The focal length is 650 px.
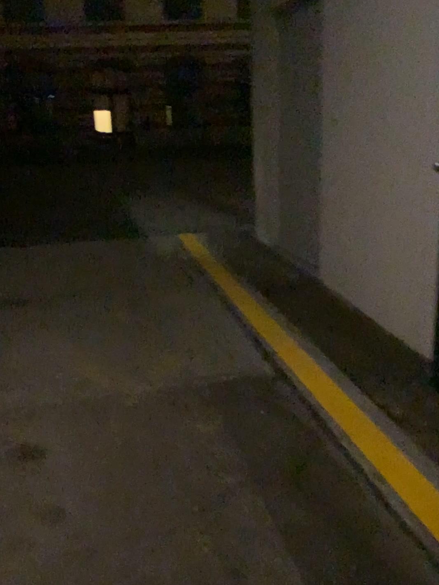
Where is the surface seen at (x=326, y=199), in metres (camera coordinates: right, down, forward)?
(0.81, -0.71, 5.00)

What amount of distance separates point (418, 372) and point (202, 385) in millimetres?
1162

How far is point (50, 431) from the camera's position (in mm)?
3135

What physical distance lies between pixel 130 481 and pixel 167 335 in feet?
5.57

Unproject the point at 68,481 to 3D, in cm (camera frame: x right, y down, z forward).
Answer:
(-63, 79, 270)

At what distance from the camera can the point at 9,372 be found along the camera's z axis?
3.84 m

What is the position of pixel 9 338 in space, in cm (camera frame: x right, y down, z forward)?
(-141, 31, 438)

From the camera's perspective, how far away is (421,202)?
11.8 ft

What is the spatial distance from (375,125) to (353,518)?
2.54 m

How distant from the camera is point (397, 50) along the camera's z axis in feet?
12.2

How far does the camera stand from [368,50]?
4082 millimetres

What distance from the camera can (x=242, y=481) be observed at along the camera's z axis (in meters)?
2.67

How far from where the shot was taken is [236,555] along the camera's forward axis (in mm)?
2224

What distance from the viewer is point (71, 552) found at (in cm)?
226

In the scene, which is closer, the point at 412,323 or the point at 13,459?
the point at 13,459

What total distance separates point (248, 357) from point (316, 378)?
604 millimetres

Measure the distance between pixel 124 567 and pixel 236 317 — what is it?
101 inches

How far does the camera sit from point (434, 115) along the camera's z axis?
3388mm

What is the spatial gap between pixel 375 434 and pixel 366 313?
1.63 m
